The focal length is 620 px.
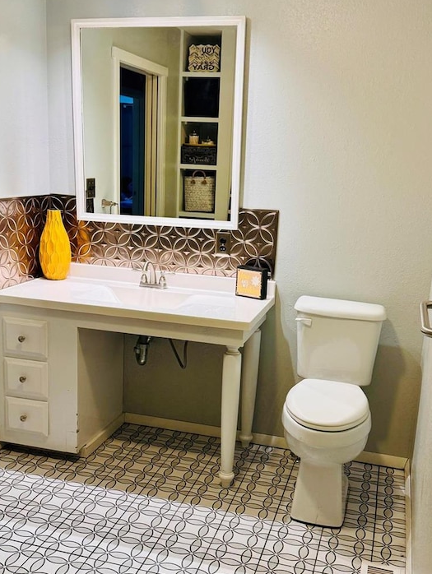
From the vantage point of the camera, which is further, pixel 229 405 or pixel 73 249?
pixel 73 249

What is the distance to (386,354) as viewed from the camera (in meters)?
2.94

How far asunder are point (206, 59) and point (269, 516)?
6.74 feet

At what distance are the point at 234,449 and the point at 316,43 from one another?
1947 mm

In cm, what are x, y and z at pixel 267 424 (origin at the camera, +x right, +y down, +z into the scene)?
(26, 71, 319)

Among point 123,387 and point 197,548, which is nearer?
point 197,548

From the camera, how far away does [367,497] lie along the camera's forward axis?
2746 millimetres

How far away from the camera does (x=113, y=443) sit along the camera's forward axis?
3151 millimetres

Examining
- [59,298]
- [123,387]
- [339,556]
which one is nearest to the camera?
[339,556]

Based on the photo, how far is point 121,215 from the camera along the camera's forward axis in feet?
10.4

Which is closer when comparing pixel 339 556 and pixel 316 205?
pixel 339 556

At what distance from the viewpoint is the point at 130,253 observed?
10.5 ft

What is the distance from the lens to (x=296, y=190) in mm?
2910

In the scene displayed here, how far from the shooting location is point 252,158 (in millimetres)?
2940

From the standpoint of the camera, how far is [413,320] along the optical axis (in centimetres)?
287

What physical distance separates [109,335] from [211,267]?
2.03 ft

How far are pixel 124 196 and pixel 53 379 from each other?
98 cm

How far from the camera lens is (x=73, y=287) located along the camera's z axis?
306 centimetres

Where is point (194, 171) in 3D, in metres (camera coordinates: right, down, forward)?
(-0.10, -0.56, 3.00)

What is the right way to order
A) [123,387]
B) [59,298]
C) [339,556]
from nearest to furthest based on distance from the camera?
[339,556]
[59,298]
[123,387]

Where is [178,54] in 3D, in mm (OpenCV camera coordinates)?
(-178, -1091, 2904)

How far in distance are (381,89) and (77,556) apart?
227 cm

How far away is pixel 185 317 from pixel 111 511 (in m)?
0.86
